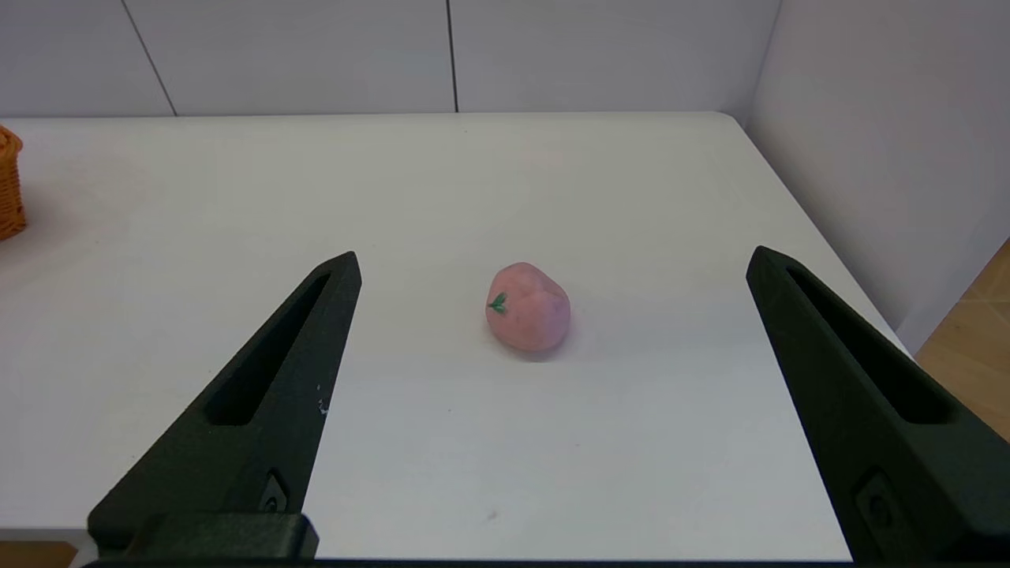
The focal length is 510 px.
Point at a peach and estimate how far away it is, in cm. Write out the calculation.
Position in the image: (528, 308)
Opposite edges: (488, 292), (569, 326)
Size in the image = √((569 − 488)² + (326 − 292)²) = 88 px
Real size ≈ 5.6 cm
Depth = focal length × real size / size in the image = 510 × 5.6 / 88 = 32.5 cm
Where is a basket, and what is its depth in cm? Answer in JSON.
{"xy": [10, 186], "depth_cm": 45.1}
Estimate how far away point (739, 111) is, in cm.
65.7
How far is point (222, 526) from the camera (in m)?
0.06
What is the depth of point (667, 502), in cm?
25.8
